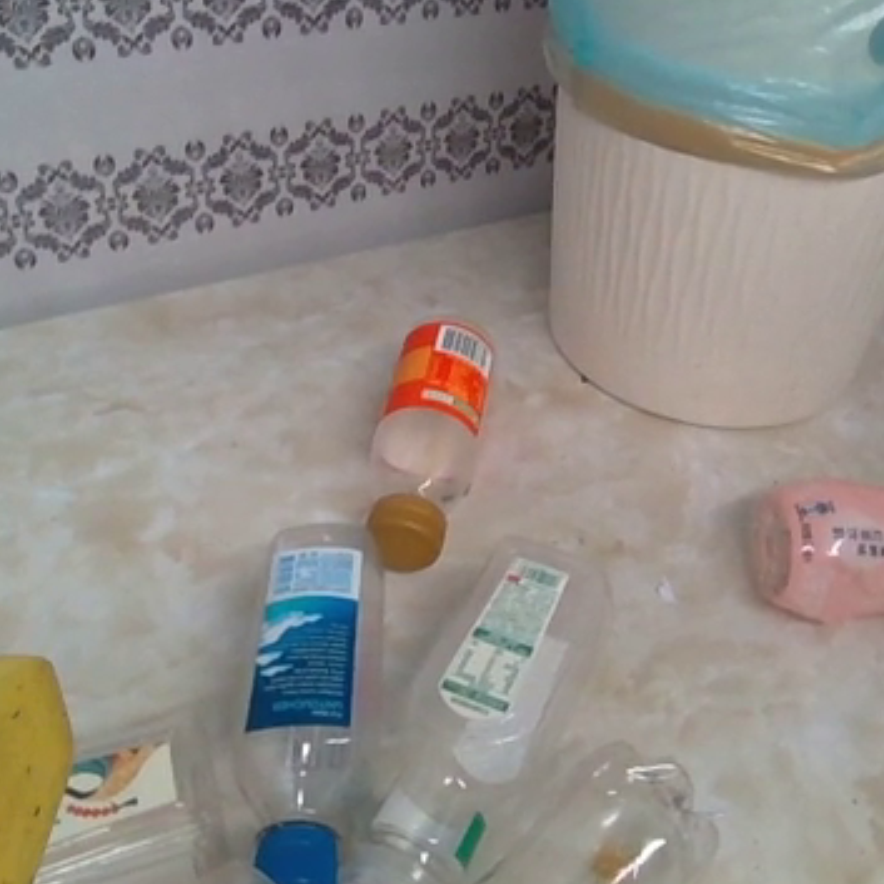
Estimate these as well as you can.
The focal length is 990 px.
Prompt: Give the horizontal offset in the image from the fingertips to the blue-labelled bottle at pixel (311, 659). Answer in centimeters. Return JSON. Count right as positive.
Response: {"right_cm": -8.5}

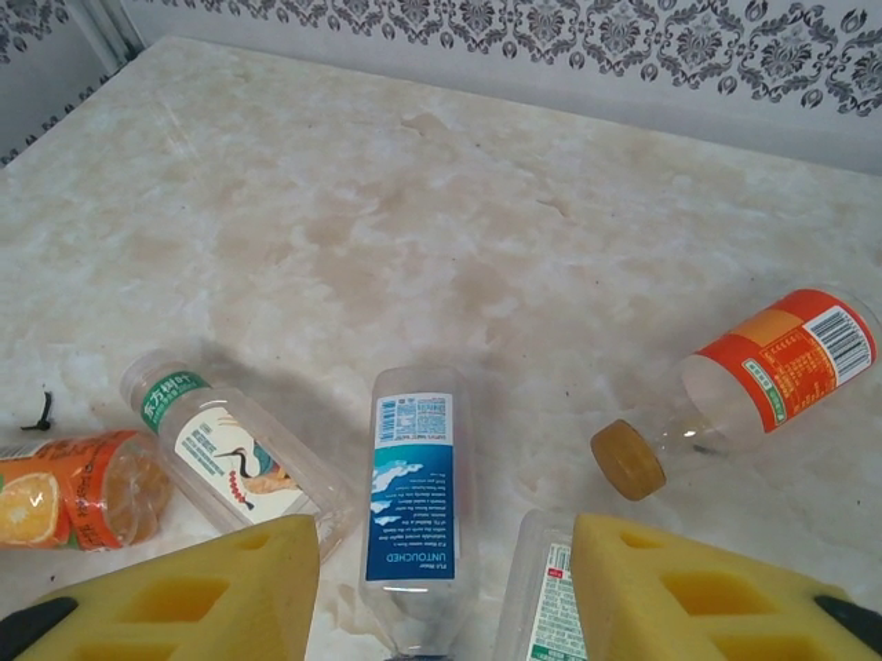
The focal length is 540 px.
Prompt: Give the horizontal offset in the image from the fingertips to the crane-labelled bottle at pixel (234, 462). Answer in centimeters. Return JSON. Use signs: + is right.
Response: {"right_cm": -10.3}

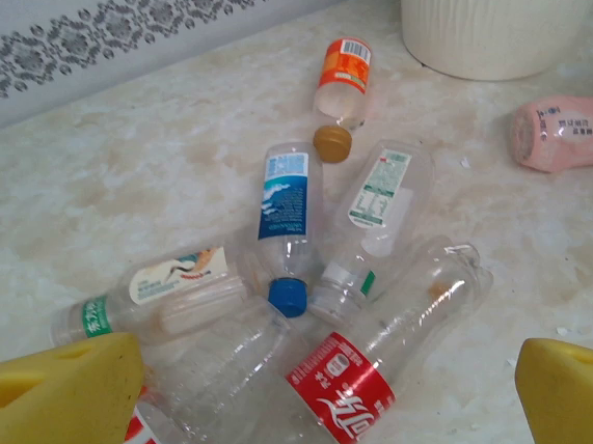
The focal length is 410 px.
Prompt: Give the horizontal offset in the image from the fingertips to the orange-labelled bottle at pixel (343, 67). Answer in centimeters. Return JSON. Use signs: + is right.
Response: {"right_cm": 1.6}

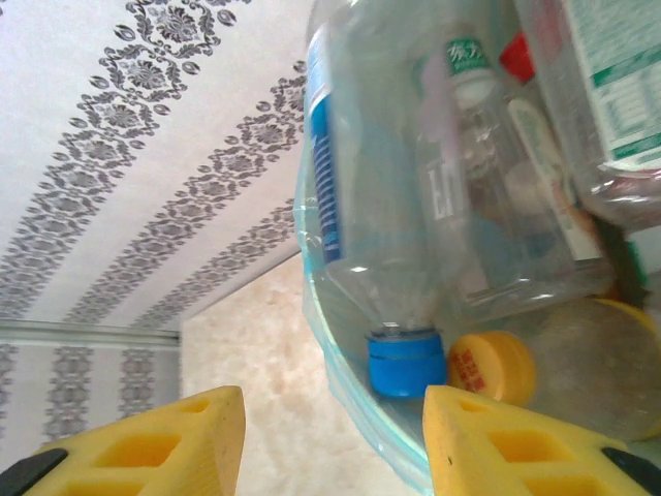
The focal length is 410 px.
Prompt: Give the horizontal offset in the image from the fingertips to the blue cap at pixel (403, 362). Answer in centimeters. Return JSON. Use signs: + is right.
Response: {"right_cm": 2.7}

